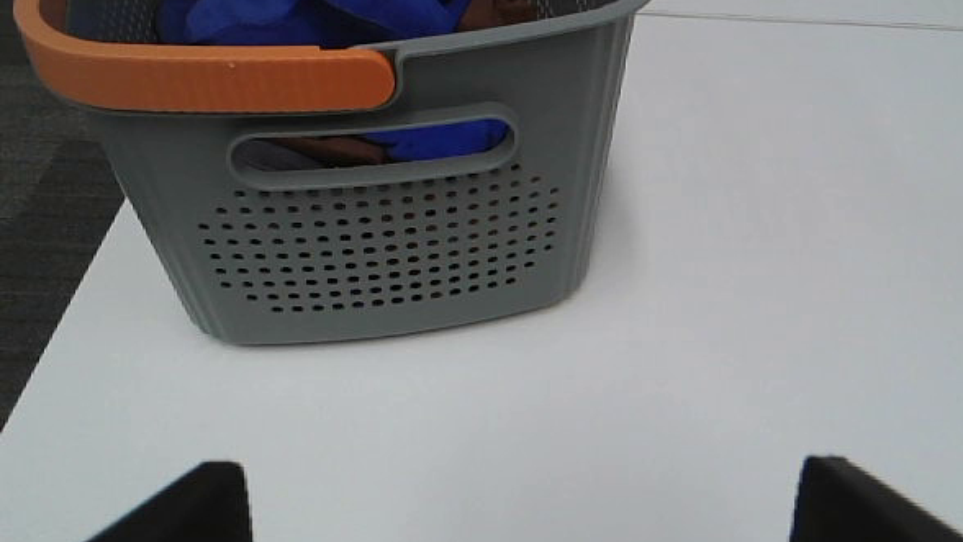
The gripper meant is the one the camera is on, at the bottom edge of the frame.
Determine the lateral and vertical displacement of the end effector required to align it with the orange handle at (x=197, y=76) in the end effector's frame. Measure in m. Answer: Shift it 0.115m to the left and 0.045m up.
Ignoring left-right and up-down, how far ahead of the fingers along the gripper's axis is the orange handle at (x=197, y=76) (m)? Answer: The orange handle at (x=197, y=76): 0.209m.
Work out how far left or right the grey perforated basket at (x=393, y=244) is from the claw. Measure in m. Answer: I'd say 0.058m to the left.
Looking at this photo, what's the depth of the grey perforated basket at (x=393, y=244) (m)? Answer: Close to 0.393m.
